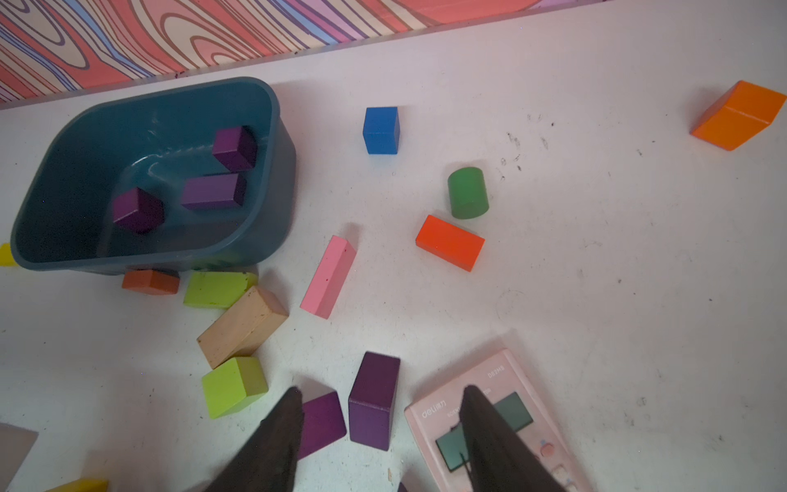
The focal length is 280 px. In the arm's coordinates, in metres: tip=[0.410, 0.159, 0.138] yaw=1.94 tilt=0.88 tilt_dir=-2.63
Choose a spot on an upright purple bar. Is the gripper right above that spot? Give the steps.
Upright purple bar: at (374, 400)
Spot straight below the gripper: (408, 386)
Offset right in the image ≈ -0.021 m
Offset up in the image ≈ -0.007 m
Image right, in the arm's axes = (cos(yaw), sin(yaw)) = (cos(1.94), sin(1.94)) = (-0.361, 0.933)
Image up, in the arm's axes = (-sin(yaw), cos(yaw)) = (-0.933, -0.361)
Move = offset right * image right + offset up * image up = -0.021 * (-0.361, 0.933) + (-0.007) * (-0.933, -0.361) = (0.014, -0.017) m
New position = tip + move = (0.410, 0.159) + (0.014, -0.017) = (0.424, 0.142) m
Length of the move = sqrt(0.014^2 + (-0.017)^2) = 0.022 m
Lined up (within 0.02 m)? 0.022 >= 0.02, so no
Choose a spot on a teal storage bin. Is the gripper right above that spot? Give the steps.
Teal storage bin: at (281, 183)
Spot straight below the gripper: (408, 386)
Offset right in the image ≈ -0.104 m
Offset up in the image ≈ 0.152 m
Image right, in the arm's axes = (cos(yaw), sin(yaw)) = (cos(1.94), sin(1.94)) = (-0.361, 0.933)
Image up, in the arm's axes = (-sin(yaw), cos(yaw)) = (-0.933, -0.361)
Move = offset right * image right + offset up * image up = -0.104 * (-0.361, 0.933) + 0.152 * (-0.933, -0.361) = (-0.104, -0.152) m
New position = tip + move = (0.410, 0.159) + (-0.104, -0.152) = (0.306, 0.007) m
Length of the move = sqrt((-0.104)^2 + (-0.152)^2) = 0.184 m
Lined up (within 0.02 m)? 0.184 >= 0.02, so no
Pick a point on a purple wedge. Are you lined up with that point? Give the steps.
Purple wedge: at (321, 419)
Spot straight below the gripper: (408, 386)
Offset right in the image ≈ -0.062 m
Offset up in the image ≈ -0.021 m
Image right, in the arm's axes = (cos(yaw), sin(yaw)) = (cos(1.94), sin(1.94)) = (-0.361, 0.933)
Image up, in the arm's axes = (-sin(yaw), cos(yaw)) = (-0.933, -0.361)
Move = offset right * image right + offset up * image up = -0.062 * (-0.361, 0.933) + (-0.021) * (-0.933, -0.361) = (0.042, -0.050) m
New position = tip + move = (0.410, 0.159) + (0.042, -0.050) = (0.452, 0.109) m
Length of the move = sqrt(0.042^2 + (-0.050)^2) = 0.065 m
Lined up (within 0.02 m)? 0.065 >= 0.02, so no
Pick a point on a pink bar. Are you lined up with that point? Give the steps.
Pink bar: at (329, 277)
Spot straight below the gripper: (408, 386)
Offset right in the image ≈ -0.059 m
Offset up in the image ≈ 0.073 m
Image right, in the arm's axes = (cos(yaw), sin(yaw)) = (cos(1.94), sin(1.94)) = (-0.361, 0.933)
Image up, in the arm's axes = (-sin(yaw), cos(yaw)) = (-0.933, -0.361)
Move = offset right * image right + offset up * image up = -0.059 * (-0.361, 0.933) + 0.073 * (-0.933, -0.361) = (-0.047, -0.081) m
New position = tip + move = (0.410, 0.159) + (-0.047, -0.081) = (0.363, 0.078) m
Length of the move = sqrt((-0.047)^2 + (-0.081)^2) = 0.094 m
Lined up (within 0.02 m)? 0.094 >= 0.02, so no
